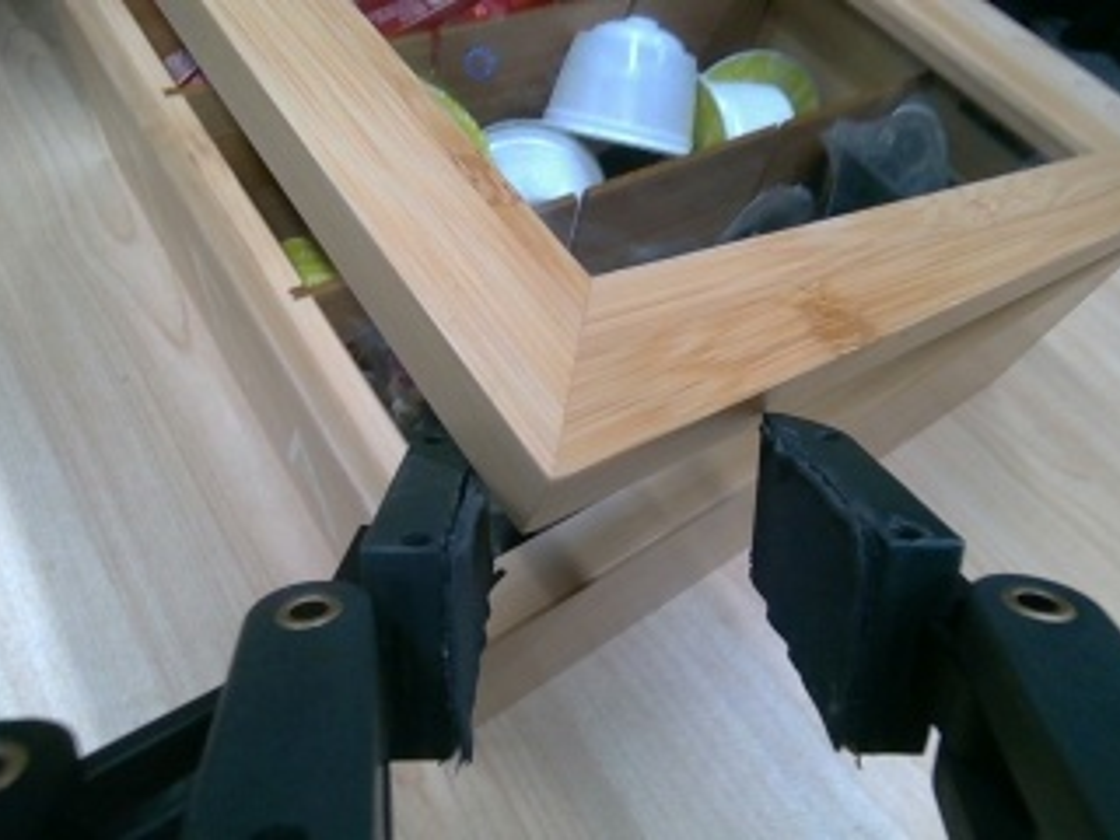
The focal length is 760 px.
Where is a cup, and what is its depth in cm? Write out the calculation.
Pixel: (628, 71)
Endpoints: (562, 66), (695, 94)
Size in pixels = √((695 - 562)² + (94 - 66)²) = 136 px
True size ≈ 4.0 cm
Distance from the camera = focal length × true size / size in pixels = 760 × 4.0 / 136 = 22.4 cm
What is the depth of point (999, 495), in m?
0.25
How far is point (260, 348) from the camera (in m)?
0.16
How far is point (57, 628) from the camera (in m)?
0.18
